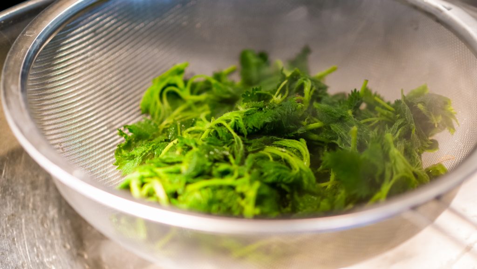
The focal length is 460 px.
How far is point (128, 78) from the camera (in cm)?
28.2
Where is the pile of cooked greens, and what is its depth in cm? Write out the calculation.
Location: (276, 140)
Edges: (119, 145), (453, 131)
Span in pixels = √((453 − 119)² + (145 − 131)²) = 334 px
True span ≈ 15.5 cm
Depth = focal length × true span / span in pixels = 460 × 15.5 / 334 = 21.3 cm
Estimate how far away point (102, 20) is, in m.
0.264
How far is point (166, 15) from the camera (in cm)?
28.5
